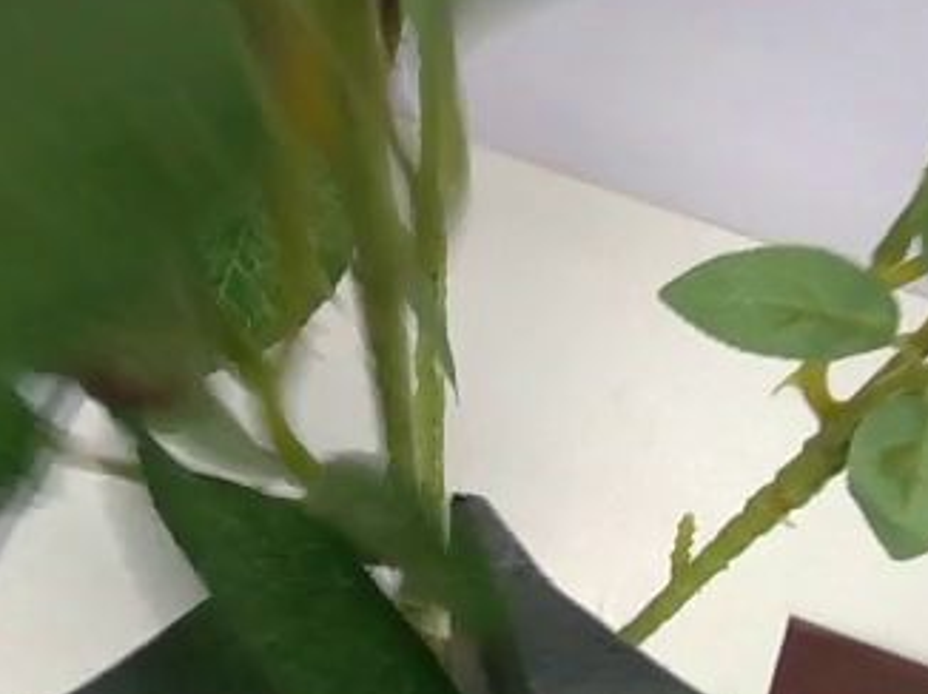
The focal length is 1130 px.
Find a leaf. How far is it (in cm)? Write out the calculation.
Pixel: (781, 300)
Edges: (775, 356), (784, 246)
Apparent size = sqrt((784 - 775)^2 + (356 - 246)^2) = 110 px
Actual size ≈ 1.6 cm
Distance from the camera = focal length * actual size / apparent size = 1130 * 1.6 / 110 = 16.4 cm
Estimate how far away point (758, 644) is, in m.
0.502
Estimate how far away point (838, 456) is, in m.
0.173
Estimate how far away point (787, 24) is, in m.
0.462
